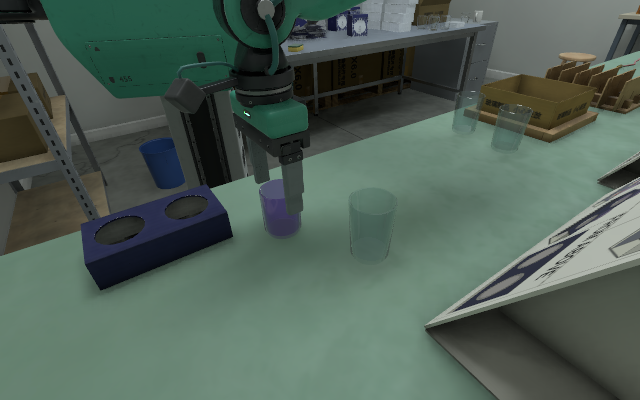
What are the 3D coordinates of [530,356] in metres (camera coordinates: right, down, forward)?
(0.198, 0.147, 0.305)

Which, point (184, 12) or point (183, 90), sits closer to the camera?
point (183, 90)

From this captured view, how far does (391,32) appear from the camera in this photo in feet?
8.25

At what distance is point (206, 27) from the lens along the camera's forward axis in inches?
22.85

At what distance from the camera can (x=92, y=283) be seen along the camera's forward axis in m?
0.40

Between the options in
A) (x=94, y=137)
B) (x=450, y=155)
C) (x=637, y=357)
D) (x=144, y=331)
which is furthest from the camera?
(x=94, y=137)

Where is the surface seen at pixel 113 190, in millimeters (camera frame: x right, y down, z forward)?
(-1355, -62, 2125)

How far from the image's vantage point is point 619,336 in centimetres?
25.6

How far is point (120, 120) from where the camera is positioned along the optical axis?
9.401 feet

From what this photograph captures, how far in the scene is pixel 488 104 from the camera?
0.79 meters

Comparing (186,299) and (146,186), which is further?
(146,186)

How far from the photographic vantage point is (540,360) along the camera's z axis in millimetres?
301

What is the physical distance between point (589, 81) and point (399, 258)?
0.81m

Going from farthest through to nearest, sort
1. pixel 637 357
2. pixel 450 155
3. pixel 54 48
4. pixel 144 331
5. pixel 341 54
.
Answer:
pixel 54 48
pixel 341 54
pixel 450 155
pixel 144 331
pixel 637 357

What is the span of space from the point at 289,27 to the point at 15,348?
423 mm

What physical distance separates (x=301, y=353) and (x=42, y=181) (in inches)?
107.68

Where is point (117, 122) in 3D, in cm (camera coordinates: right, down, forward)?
(-178.9, -68.5, 286.0)

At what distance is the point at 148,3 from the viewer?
21.57 inches

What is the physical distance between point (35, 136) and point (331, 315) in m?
1.36

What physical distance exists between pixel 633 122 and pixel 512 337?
78.3cm

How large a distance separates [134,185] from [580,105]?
7.653ft

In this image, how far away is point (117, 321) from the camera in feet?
1.16

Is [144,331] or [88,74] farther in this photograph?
[88,74]
